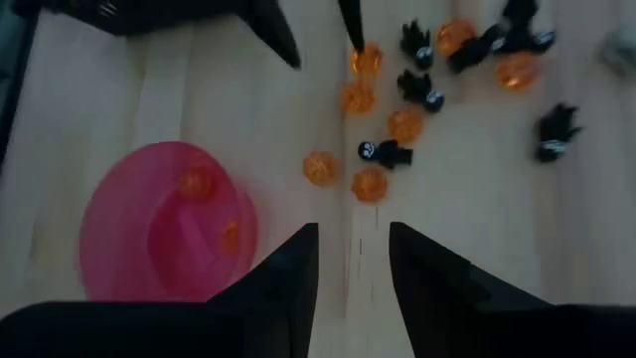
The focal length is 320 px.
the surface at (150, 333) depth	3.7 cm
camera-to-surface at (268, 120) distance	24.7 cm
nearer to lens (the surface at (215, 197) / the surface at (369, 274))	the surface at (369, 274)
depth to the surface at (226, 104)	26.0 cm
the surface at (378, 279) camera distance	20.2 cm
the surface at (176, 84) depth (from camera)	27.8 cm
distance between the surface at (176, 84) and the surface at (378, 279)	22.8 cm
